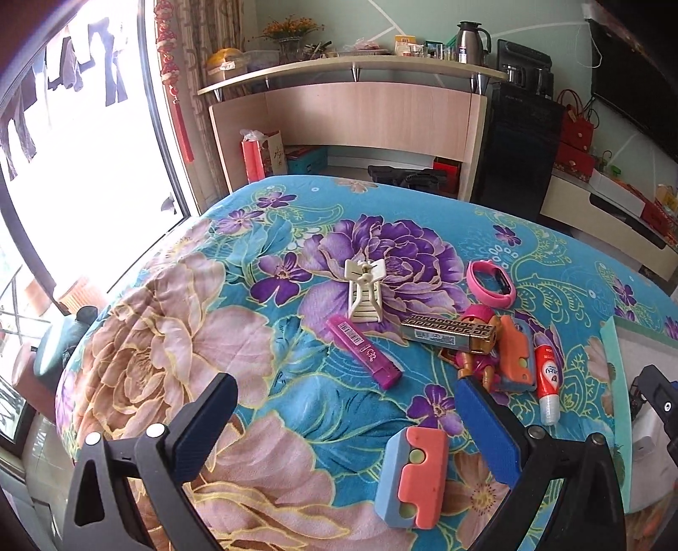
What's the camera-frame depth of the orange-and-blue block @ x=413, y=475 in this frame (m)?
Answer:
Approx. 0.128 meters.
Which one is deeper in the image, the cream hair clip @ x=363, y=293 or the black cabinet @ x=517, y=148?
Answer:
The black cabinet.
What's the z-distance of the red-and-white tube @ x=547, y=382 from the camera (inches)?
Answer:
Approx. 6.5 inches.
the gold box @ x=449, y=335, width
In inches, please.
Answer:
Approx. 0.9 inches.
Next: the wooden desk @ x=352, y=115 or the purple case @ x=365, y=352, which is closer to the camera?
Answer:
The purple case.
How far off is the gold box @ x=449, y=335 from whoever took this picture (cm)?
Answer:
Approx. 18.7 centimeters.
